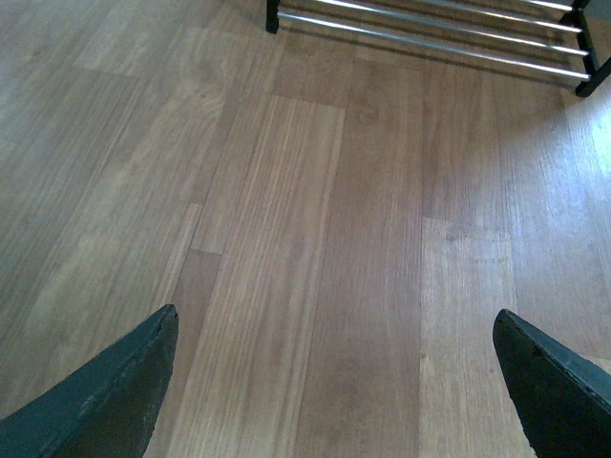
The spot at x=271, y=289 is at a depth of 390 mm.
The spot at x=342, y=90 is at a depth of 548 mm.
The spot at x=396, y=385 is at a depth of 359 mm.
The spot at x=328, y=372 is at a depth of 357 mm.
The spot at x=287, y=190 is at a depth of 453 mm.
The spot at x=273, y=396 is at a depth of 341 mm.
